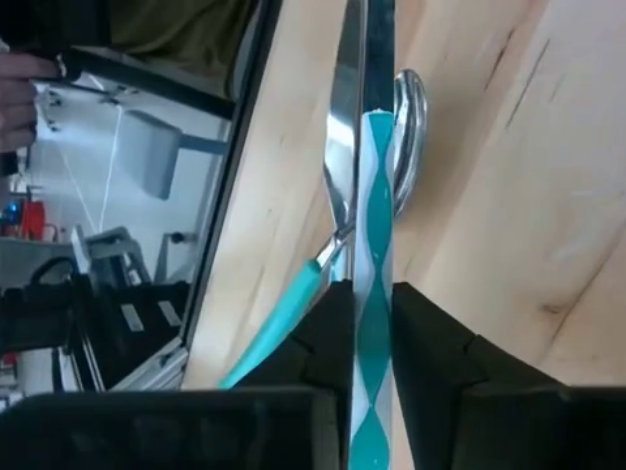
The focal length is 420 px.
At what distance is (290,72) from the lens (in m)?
0.212

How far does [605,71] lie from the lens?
0.104 m

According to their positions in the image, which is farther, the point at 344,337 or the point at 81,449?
the point at 344,337

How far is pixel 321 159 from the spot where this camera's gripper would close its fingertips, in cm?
9.8

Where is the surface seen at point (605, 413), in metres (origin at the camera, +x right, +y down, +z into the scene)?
(0.024, 0.015, 0.033)

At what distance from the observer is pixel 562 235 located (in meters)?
0.111

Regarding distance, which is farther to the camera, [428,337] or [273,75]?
[273,75]

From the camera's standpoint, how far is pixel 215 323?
26.2 cm

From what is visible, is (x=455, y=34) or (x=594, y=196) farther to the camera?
(x=455, y=34)

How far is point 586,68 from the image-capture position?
108 millimetres

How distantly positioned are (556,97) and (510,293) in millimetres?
57

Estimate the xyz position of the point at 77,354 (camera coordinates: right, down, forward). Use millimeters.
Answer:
(-243, 124, 454)

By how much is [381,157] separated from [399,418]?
103 mm

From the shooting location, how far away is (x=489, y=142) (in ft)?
0.423

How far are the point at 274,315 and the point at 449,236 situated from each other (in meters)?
0.090

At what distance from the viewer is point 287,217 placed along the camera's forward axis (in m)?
0.210

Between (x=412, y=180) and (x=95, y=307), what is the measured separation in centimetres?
43.1

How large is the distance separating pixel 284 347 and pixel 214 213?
0.210 m

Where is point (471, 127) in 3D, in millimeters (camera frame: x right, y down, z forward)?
(51, -35, 134)

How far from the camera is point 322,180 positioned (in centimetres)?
18.9

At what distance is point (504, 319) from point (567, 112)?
0.061 m

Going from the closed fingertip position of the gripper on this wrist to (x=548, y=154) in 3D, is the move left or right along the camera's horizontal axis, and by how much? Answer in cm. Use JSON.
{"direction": "right", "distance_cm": 4.8}

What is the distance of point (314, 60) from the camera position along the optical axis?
0.646 feet

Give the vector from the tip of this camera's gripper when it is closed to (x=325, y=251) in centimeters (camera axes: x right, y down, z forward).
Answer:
(-1.3, -1.1, 7.0)

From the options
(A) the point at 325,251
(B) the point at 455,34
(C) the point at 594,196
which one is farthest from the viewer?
(A) the point at 325,251

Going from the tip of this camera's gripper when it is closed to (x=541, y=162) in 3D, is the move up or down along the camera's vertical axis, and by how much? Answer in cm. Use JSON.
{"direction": "up", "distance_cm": 3.9}

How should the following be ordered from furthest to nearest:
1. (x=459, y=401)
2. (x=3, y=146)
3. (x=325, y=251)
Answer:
(x=3, y=146)
(x=325, y=251)
(x=459, y=401)
